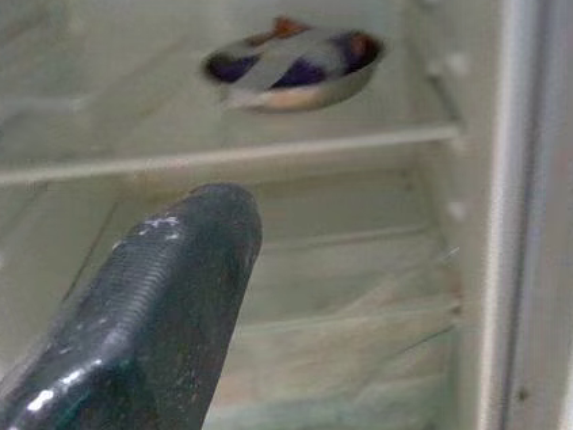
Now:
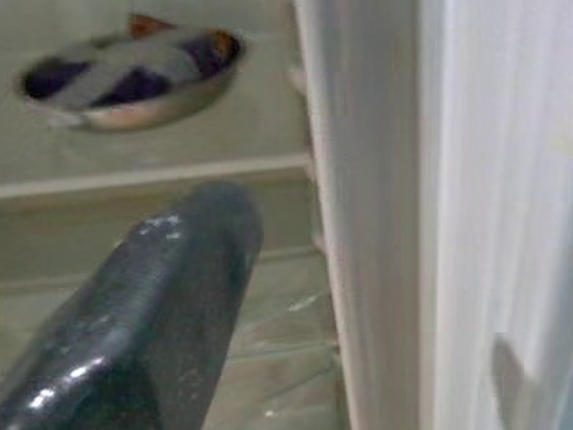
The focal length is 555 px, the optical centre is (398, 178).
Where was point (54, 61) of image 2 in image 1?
[224, 56]
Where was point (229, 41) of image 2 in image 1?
[364, 39]
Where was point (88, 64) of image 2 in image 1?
[257, 56]
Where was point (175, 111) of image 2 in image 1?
[336, 96]
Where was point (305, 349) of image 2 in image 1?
[429, 310]
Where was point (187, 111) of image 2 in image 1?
[345, 96]
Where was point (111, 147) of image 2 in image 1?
[286, 124]
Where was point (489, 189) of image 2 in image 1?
out of view
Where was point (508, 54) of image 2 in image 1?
out of view
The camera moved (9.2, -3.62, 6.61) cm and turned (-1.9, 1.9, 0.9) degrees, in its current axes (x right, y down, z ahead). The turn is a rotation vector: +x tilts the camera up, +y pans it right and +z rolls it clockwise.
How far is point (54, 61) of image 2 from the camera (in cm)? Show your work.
In image 1: (224, 56)
Lens distortion: small
Corrected for the turn = (224, 56) rotated by (1.9, -1.9, -0.9) degrees = (200, 38)
Shift in x = 200 − 54 = 146 px
Pixels from centre = 200 − 398 = -198 px
Depth = (focal length × move right − pixels from centre × move ahead) / shift = (555 × 9.2 − (-198) × 6.61) / 146 = (5106 − (-1308.78)) / 146 = 6414.78 / 146 = 43.9 cm
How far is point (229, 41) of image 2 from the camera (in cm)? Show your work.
In image 1: (364, 39)
Lens distortion: small
Corrected for the turn = (364, 39) rotated by (1.9, -1.9, -0.9) degrees = (343, 20)
Shift in x = 343 − 229 = 114 px
Pixels from centre = 343 − 398 = -55 px
Depth = (focal length × move right − pixels from centre × move ahead) / shift = (555 × 9.2 − (-55) × 6.61) / 114 = (5106 − (-363.55)) / 114 = 5469.55 / 114 = 48.0 cm
